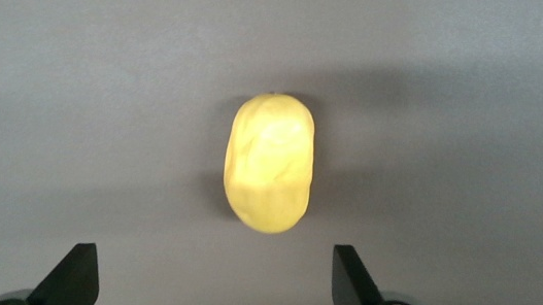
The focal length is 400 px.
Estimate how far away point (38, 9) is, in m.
0.30
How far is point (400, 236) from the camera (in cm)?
29.3
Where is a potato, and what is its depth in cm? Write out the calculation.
Pixel: (269, 163)
Edges: (266, 233), (271, 94)
Apparent size = √((271 - 266)² + (233 - 94)²) = 139 px
Actual size ≈ 8.4 cm
Distance from the camera = focal length × actual size / apparent size = 400 × 8.4 / 139 = 24.2 cm
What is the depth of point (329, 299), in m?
0.30
